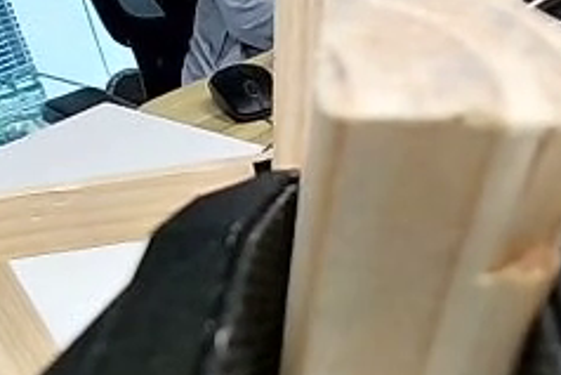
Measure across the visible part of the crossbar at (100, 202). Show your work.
True size ≈ 1.8 cm
Edges: (97, 180), (106, 243)
Size in the image = √((106 − 97)² + (243 − 180)²) = 64 px
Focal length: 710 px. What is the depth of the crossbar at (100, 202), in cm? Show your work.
Distance from the camera = focal length × true size / size in the image = 710 × 1.8 / 64 = 20.0 cm
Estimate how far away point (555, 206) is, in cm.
6.4
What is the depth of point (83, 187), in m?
0.19
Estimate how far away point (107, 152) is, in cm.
57.6
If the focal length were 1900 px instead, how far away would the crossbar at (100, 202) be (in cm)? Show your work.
Distance from the camera = focal length × true size / size in the image = 1900 × 1.8 / 64 = 53.4 cm
